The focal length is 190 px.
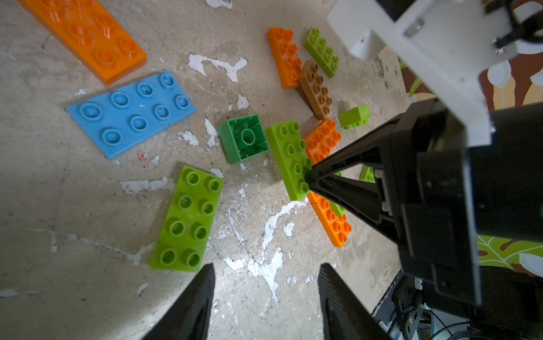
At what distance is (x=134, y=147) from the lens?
0.126 m

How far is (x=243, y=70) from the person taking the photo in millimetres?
191

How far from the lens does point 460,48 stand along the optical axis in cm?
8.4

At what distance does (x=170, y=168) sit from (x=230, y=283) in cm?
9.6

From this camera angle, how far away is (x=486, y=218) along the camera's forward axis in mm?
82

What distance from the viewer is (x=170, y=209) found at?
0.125 m

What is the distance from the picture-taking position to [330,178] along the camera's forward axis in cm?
16.0

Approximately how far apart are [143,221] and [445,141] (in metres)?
0.164

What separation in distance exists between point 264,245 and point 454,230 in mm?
136

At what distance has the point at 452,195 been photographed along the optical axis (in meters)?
0.066

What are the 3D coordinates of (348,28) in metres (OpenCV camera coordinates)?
(0.040, -0.065, 0.095)

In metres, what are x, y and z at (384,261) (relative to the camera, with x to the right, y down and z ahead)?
(0.187, 0.143, 0.307)

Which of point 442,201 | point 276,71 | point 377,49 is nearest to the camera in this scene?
point 442,201

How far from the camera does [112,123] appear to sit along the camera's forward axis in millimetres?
113

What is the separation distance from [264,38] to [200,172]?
165mm

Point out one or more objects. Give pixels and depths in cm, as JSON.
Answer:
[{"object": "long orange brick", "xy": [85, 32], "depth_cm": 11.0}]

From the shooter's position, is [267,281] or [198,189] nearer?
[198,189]

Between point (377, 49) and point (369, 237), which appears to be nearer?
point (377, 49)
